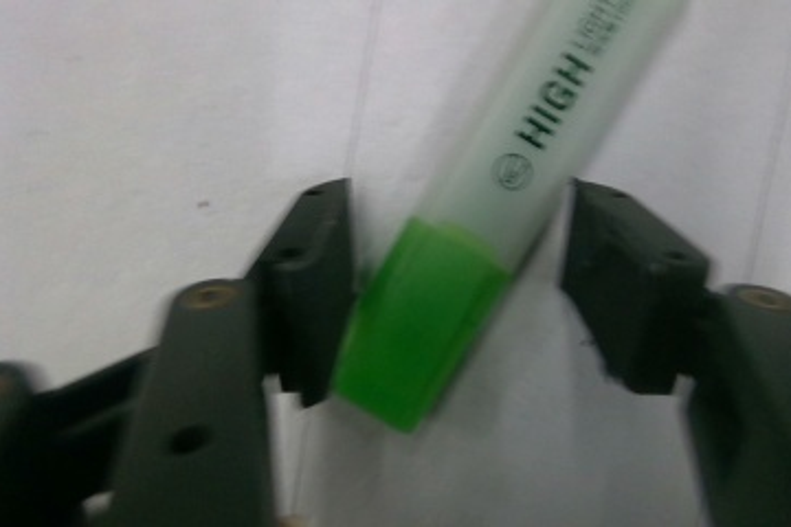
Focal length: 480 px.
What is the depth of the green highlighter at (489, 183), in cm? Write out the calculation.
Real size ≈ 2.2 cm
Edge pixels: (453, 161), (546, 219)
Size in the image = sqrt((546 - 453)^2 + (219 - 161)^2) = 110 px
Distance from the camera = focal length * real size / size in the image = 480 * 2.2 / 110 = 9.6 cm
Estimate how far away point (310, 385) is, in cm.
7.6
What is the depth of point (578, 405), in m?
0.11
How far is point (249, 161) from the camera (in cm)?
10.4
